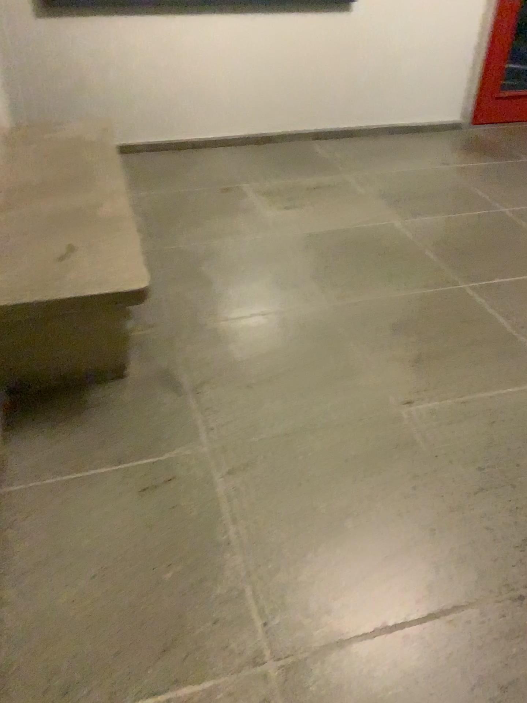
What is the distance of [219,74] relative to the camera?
3863mm

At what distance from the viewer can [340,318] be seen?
2465 millimetres

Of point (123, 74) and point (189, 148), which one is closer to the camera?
point (123, 74)

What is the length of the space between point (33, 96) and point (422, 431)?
10.3 feet

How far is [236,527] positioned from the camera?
1.63 meters

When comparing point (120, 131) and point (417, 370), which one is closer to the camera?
point (417, 370)

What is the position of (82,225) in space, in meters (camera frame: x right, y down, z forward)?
(-0.64, -0.42, 2.09)

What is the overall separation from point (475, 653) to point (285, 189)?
2.77 m

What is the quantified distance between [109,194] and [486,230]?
6.63ft

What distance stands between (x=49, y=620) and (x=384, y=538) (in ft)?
2.89

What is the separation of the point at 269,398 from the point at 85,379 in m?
0.66

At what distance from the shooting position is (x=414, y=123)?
4.47 meters

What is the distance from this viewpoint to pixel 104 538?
1.60 metres

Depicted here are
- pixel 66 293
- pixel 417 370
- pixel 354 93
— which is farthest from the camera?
pixel 354 93

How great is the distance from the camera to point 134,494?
1.72 metres

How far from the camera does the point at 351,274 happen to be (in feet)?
9.07

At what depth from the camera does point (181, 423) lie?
1.95 metres

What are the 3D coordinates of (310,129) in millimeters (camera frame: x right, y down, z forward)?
(347, -1561, 4254)

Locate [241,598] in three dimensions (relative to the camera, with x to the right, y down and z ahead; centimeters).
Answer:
(-5, 63, 146)

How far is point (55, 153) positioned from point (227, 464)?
1.75m

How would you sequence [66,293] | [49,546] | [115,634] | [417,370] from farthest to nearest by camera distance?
[417,370], [66,293], [49,546], [115,634]

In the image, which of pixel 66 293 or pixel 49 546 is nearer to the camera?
pixel 49 546

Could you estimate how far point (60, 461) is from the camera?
181cm
